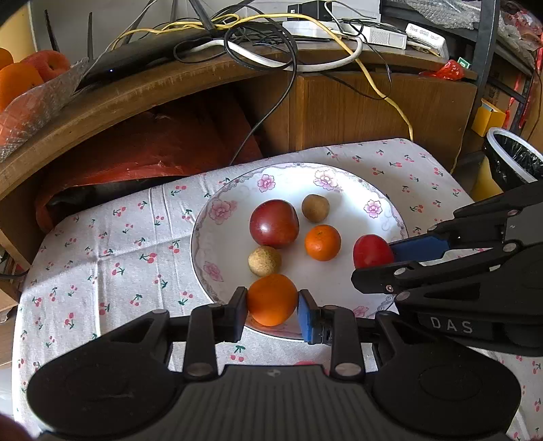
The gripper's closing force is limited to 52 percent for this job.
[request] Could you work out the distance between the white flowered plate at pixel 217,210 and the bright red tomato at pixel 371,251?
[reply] 14 cm
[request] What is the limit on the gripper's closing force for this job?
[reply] 52 percent
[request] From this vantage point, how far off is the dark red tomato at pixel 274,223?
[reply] 20 cm
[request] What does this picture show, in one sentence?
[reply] Black robot grippers are handling small round fruits or vegetables at a flower-patterned white plate on a table covered with a floral cloth.
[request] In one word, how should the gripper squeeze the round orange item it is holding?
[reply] Gently
